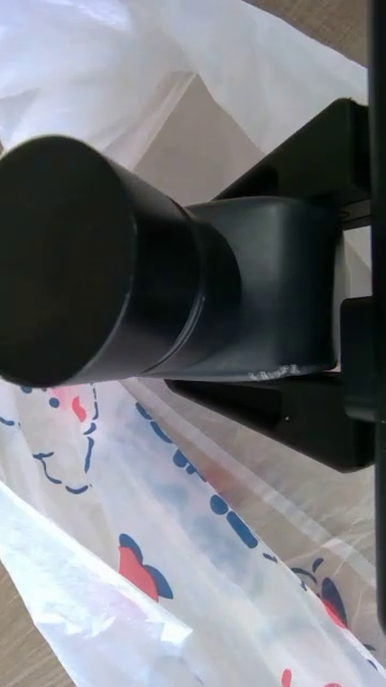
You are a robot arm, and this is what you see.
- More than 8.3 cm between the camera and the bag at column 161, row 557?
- yes
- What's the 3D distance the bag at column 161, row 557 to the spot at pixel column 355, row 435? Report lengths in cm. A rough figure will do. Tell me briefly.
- About 11 cm.
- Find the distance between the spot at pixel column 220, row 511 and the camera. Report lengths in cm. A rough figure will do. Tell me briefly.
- 16 cm, roughly.
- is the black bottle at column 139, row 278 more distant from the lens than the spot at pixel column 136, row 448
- no
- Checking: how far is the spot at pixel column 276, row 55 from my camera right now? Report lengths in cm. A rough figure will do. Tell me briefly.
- 17 cm from the camera.
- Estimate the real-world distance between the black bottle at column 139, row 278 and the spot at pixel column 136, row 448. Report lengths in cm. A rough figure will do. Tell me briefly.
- Estimated: 14 cm.
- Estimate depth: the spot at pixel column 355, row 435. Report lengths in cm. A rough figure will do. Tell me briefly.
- 7 cm or so.
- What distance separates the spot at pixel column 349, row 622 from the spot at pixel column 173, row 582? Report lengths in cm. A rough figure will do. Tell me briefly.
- ~11 cm
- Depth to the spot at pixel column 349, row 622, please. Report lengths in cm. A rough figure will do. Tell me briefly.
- 18 cm from the camera.
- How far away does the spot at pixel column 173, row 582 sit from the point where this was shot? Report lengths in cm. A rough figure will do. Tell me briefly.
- Its depth is about 14 cm.
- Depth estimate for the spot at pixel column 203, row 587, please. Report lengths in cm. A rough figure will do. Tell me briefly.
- The spot at pixel column 203, row 587 sits about 14 cm away.
